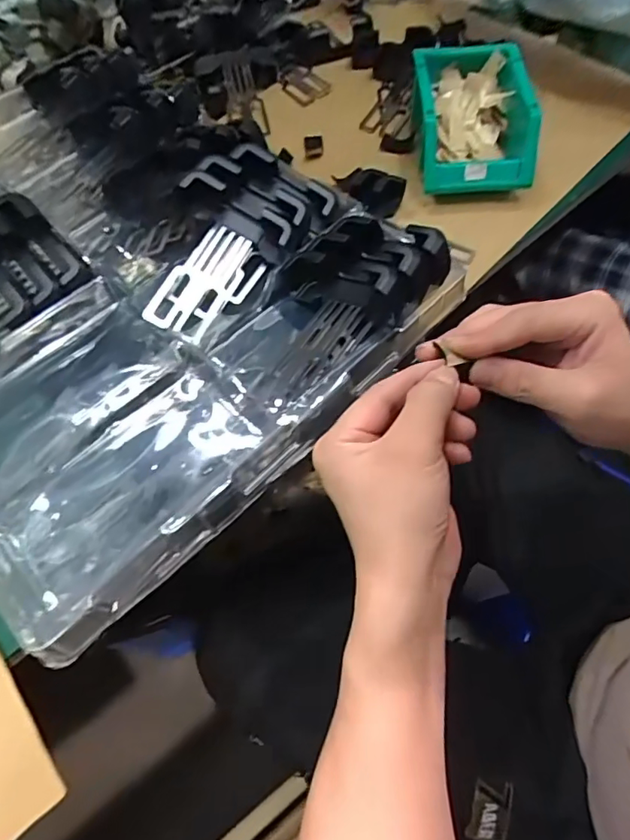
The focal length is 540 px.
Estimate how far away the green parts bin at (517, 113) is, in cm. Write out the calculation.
Opposite edges: (476, 45), (476, 193)
Actual size: about 14.7 cm
Apparent size = 193 - 45 = 148 px
Depth = focal length * actual size / apparent size = 540 * 14.7 / 148 = 53.6 cm
